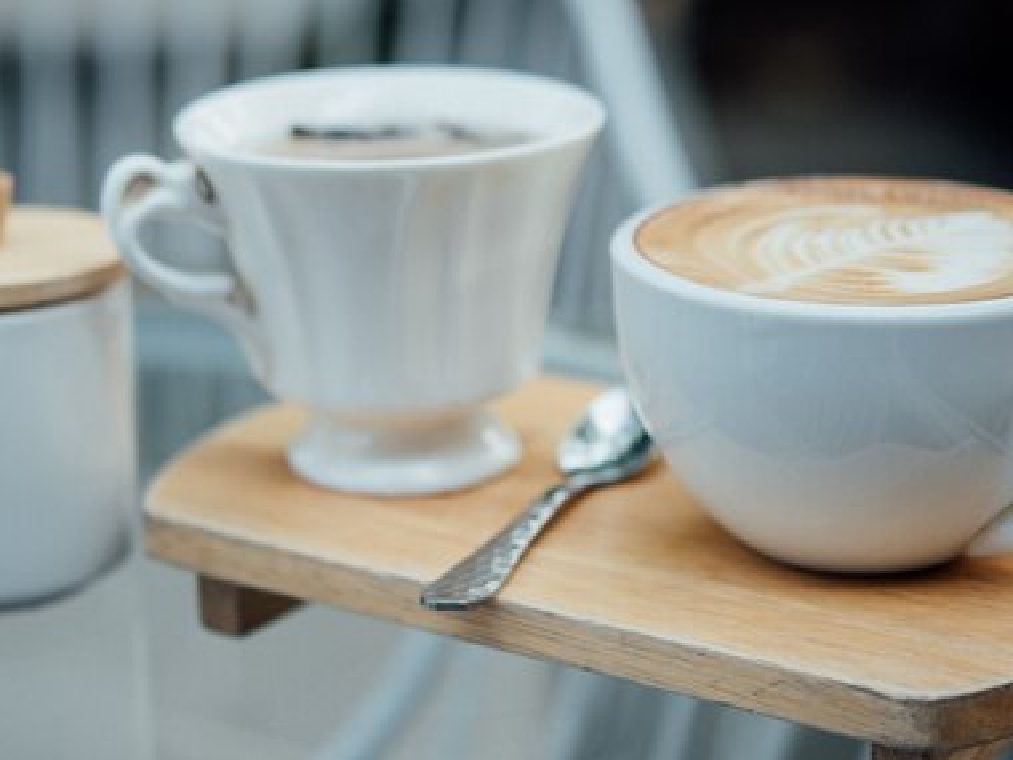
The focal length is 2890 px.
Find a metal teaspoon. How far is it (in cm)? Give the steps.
Position in the image: (582, 470)
Edge pixels: (441, 609), (638, 414)
Size in pixels = √((638 - 441)² + (609 - 414)²) = 277 px
True size ≈ 6.6 cm
Distance from the camera = focal length × true size / size in pixels = 2890 × 6.6 / 277 = 68.9 cm
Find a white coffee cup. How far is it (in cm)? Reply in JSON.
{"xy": [894, 412], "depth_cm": 59.5}
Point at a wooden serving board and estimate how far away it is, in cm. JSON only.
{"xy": [699, 596], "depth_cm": 62.4}
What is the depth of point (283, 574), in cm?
66.4
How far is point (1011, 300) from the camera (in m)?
0.594
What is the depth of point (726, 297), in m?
0.602
